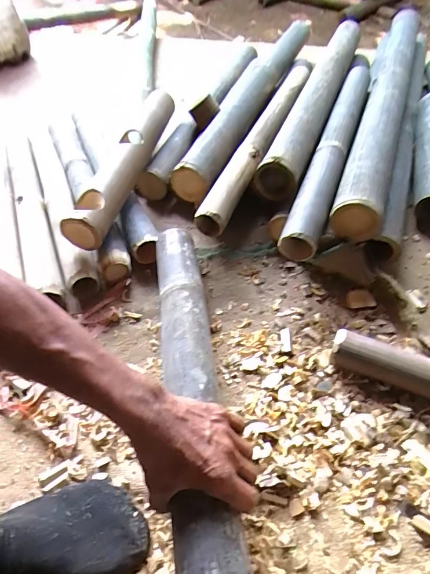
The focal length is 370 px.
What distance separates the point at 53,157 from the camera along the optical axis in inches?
36.21

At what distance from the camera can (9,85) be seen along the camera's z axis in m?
1.299

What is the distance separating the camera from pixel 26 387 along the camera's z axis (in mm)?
573

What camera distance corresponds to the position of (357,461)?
478mm

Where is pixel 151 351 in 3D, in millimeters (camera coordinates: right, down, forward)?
(-102, 103, 604)

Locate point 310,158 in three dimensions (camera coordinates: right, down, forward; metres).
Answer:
(0.182, -0.246, 0.717)

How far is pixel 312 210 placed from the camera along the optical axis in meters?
0.611

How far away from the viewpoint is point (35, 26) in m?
1.369

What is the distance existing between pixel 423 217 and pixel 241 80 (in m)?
0.625

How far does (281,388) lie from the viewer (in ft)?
1.783

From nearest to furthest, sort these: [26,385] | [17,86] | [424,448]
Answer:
[424,448]
[26,385]
[17,86]

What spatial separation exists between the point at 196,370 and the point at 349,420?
222 millimetres

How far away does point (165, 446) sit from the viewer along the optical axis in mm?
358

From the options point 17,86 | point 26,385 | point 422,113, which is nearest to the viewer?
point 26,385

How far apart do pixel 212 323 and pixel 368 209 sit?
308mm

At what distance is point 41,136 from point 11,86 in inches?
21.34

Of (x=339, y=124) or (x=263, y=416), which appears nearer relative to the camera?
(x=263, y=416)

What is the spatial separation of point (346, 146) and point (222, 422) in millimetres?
592

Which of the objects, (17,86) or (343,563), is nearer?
(343,563)

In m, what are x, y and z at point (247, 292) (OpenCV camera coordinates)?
(0.058, 0.010, 0.660)

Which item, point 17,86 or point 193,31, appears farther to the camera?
point 193,31

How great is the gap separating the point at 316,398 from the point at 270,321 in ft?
0.473

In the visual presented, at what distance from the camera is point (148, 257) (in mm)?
695
